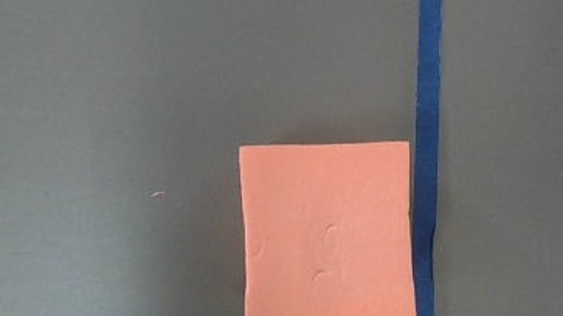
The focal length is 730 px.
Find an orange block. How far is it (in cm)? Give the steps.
Position in the image: (329, 264)
Endpoints: (246, 239), (408, 234)
Span in pixels = √((408 − 246)² + (239 − 234)²) = 162 px
Real span ≈ 5.4 cm
Distance from the camera = focal length × real span / span in pixels = 730 × 5.4 / 162 = 24.3 cm
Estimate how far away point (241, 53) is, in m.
0.294
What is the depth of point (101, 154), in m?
0.295
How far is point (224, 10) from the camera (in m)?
0.293
